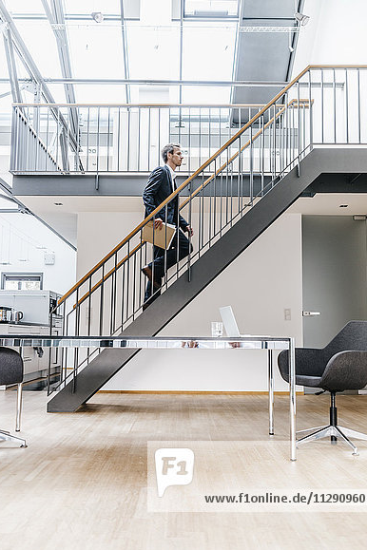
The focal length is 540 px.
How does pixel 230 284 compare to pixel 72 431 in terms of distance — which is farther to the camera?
pixel 230 284

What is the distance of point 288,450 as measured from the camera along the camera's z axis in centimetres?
364

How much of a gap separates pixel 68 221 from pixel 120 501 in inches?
246

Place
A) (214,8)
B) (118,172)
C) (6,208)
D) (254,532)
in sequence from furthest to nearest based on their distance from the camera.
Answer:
(6,208), (214,8), (118,172), (254,532)

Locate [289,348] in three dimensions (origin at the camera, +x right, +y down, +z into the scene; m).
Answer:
(0.66, 0.46, 3.40)

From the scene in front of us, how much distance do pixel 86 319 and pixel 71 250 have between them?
5.60m

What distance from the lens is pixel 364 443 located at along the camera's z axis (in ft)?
12.8

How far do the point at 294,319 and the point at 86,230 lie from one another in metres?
3.11

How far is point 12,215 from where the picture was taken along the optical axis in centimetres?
1273

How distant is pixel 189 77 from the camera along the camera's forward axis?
35.1 ft

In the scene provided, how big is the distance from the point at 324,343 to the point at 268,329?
0.81 metres

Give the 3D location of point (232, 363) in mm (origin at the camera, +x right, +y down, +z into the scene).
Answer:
(658, 1188, 7314)

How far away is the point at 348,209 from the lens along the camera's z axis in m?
7.45

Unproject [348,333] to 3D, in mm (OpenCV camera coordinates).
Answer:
(1372, 490, 4527)

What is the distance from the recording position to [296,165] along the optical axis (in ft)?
17.4

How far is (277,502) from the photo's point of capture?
2.48 m

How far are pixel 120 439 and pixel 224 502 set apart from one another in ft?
5.69

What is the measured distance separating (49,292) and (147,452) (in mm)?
6697

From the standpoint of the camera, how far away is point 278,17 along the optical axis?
9392mm

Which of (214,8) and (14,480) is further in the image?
(214,8)

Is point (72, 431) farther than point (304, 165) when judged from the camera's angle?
No

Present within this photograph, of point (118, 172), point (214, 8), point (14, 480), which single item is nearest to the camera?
point (14, 480)

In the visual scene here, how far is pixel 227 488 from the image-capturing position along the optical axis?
8.83ft
